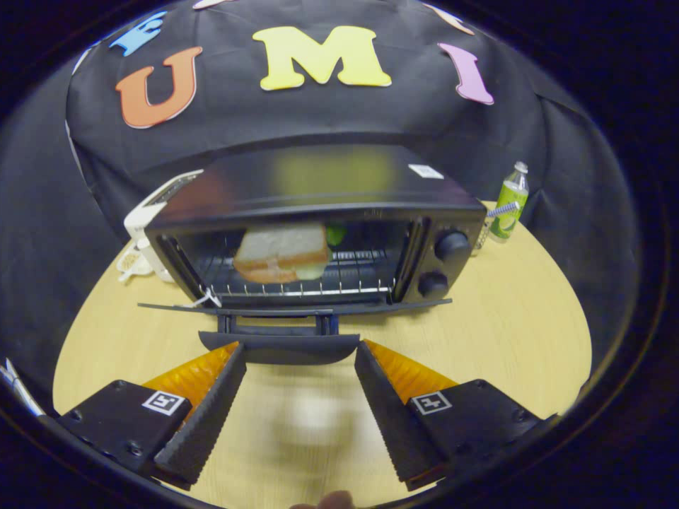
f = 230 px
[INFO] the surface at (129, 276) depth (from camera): 33cm.
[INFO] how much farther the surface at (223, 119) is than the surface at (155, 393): 41cm.
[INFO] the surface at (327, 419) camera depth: 17cm.
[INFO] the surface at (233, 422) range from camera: 15cm.
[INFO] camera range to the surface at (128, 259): 36cm.
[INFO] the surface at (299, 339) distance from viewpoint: 15cm.
